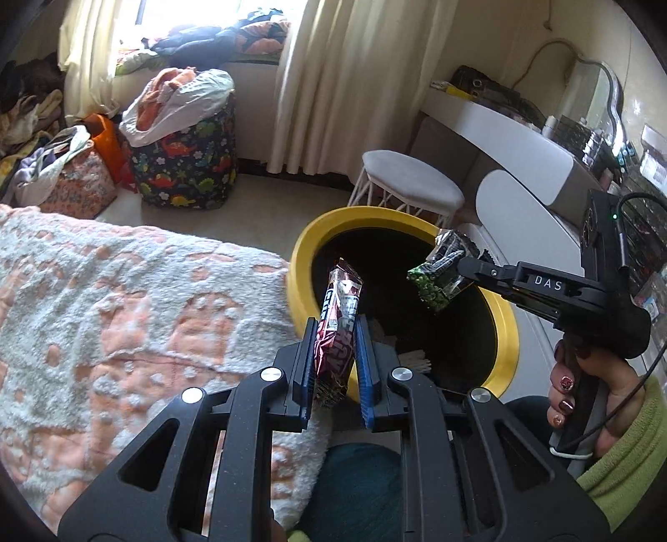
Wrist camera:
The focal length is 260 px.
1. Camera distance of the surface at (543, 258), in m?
Around 0.415 metres
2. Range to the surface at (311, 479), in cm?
Around 14.2 centimetres
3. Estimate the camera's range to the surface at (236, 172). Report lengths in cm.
Around 116.3 centimetres
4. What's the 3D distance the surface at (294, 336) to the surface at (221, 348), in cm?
Around 7.2 centimetres
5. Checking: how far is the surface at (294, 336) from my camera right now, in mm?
Around 233 millimetres
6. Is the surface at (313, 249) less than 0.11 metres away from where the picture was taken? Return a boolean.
False
